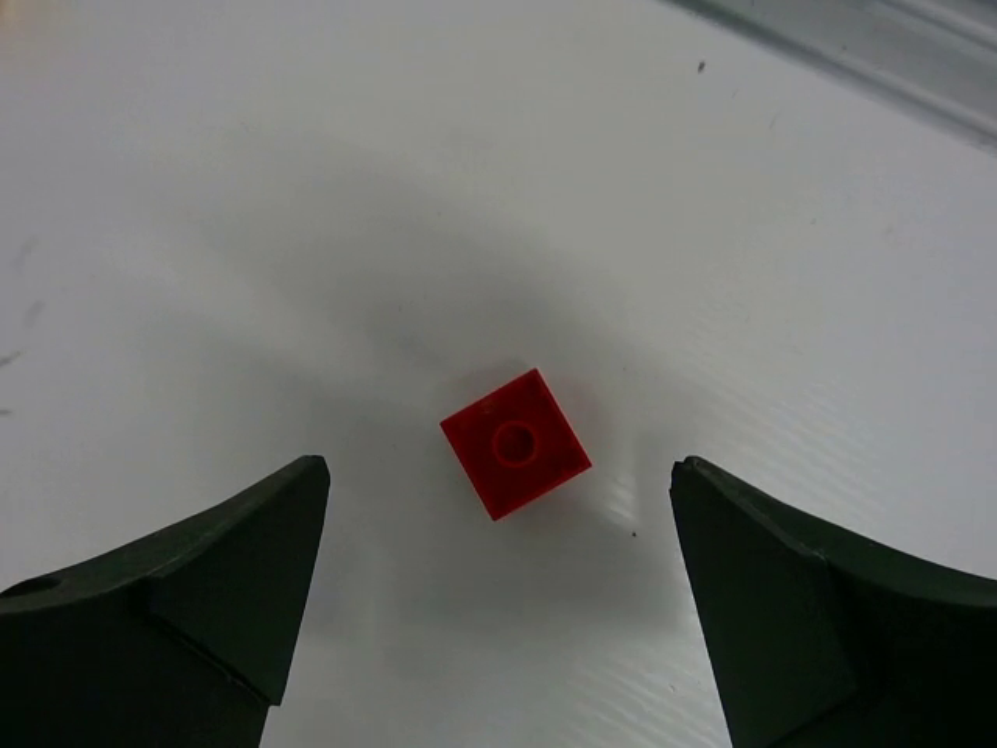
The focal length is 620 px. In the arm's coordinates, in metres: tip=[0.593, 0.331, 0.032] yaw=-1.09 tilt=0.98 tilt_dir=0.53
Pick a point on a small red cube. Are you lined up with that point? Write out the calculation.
Small red cube: at (517, 448)
Where the gripper would land, going straight down: (504, 468)
Gap right in the picture ≈ 0.003 m
Gap up in the picture ≈ 0.006 m
Picture right, in the arm's axes = (cos(yaw), sin(yaw)) = (cos(-1.09), sin(-1.09)) = (0.462, -0.887)
Picture up, in the arm's axes = (-sin(yaw), cos(yaw)) = (0.887, 0.462)
Move = gap right × picture right + gap up × picture up = 0.003 × (0.462, -0.887) + 0.006 × (0.887, 0.462) = (0.007, 0.000) m
New position = tip + move = (0.593, 0.331) + (0.007, 0.000) = (0.600, 0.331) m
Distance to move = √(0.007² + 0.000²) = 0.007 m
Lined up (within 0.02 m)? 0.007 < 0.02, so yes
